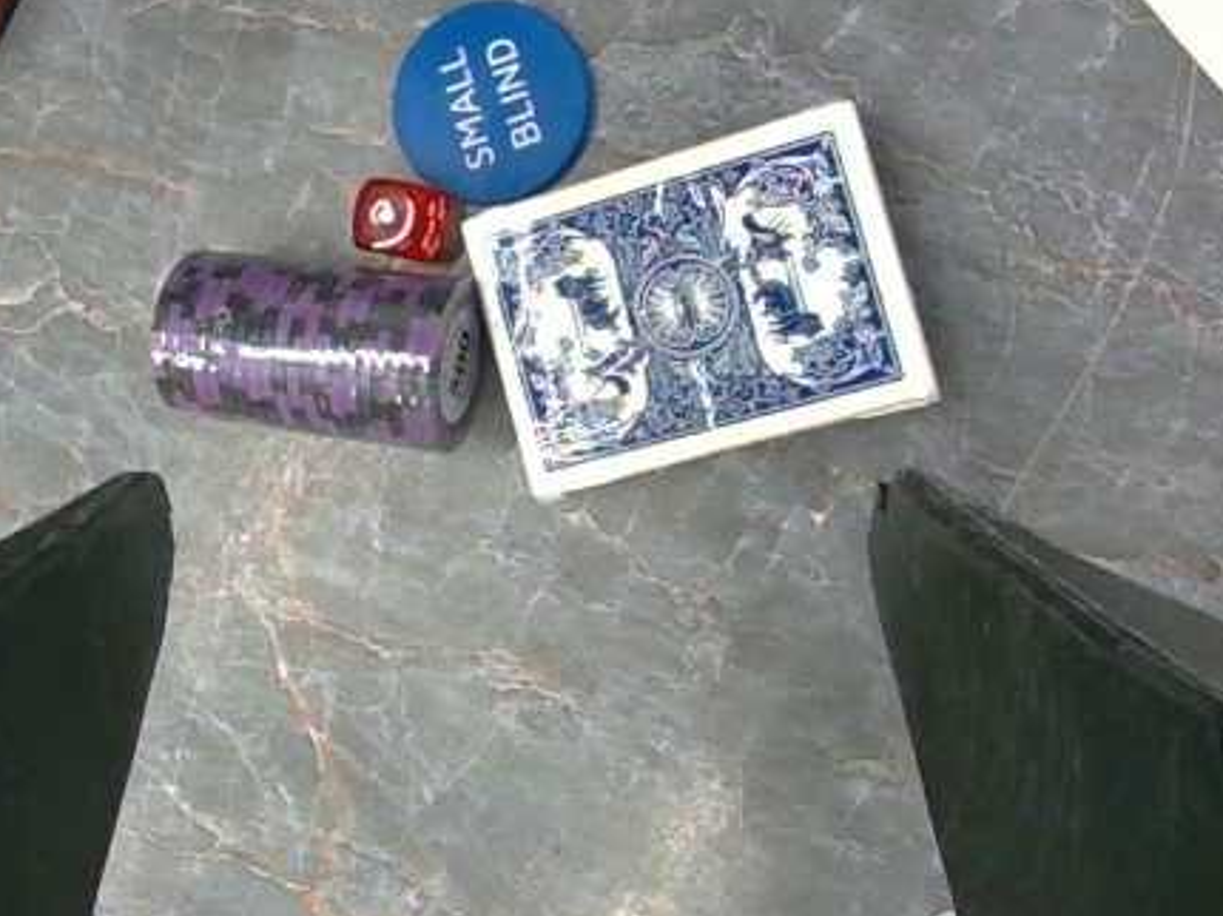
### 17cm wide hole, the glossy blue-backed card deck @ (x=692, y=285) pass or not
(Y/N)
Y

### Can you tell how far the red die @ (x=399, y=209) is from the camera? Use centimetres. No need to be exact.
28cm

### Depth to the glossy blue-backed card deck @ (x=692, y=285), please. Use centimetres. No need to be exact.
27cm

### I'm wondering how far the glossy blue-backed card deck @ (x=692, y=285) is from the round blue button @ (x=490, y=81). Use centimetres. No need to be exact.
7cm

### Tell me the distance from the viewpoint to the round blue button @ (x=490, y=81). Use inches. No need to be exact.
12in

